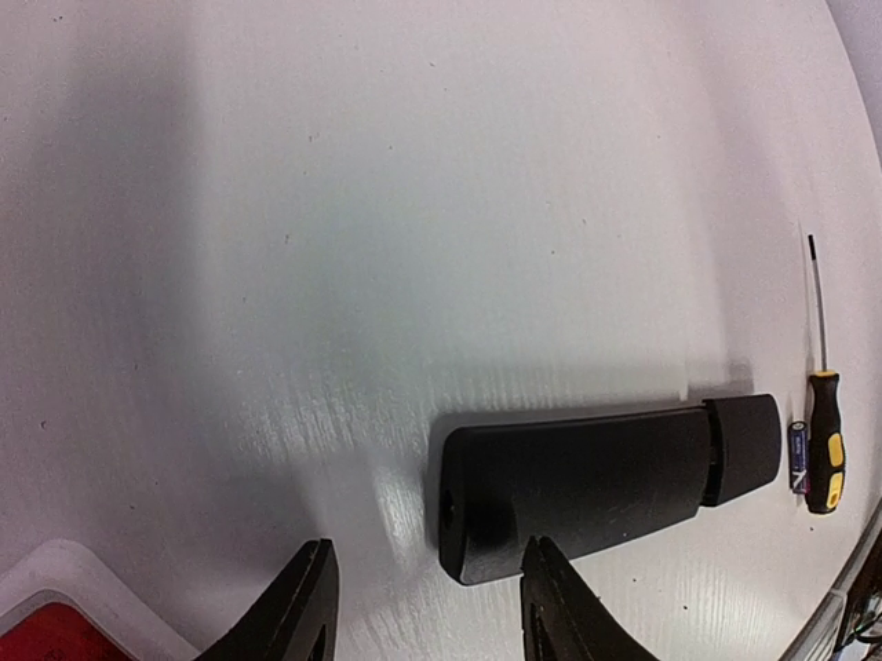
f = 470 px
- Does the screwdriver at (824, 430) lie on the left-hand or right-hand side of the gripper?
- right
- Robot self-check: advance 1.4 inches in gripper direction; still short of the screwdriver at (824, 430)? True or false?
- true
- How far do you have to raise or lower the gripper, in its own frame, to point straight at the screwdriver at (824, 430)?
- 1.8 inches down
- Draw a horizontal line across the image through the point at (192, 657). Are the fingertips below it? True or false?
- false
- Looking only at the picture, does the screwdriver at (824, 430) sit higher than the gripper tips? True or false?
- true
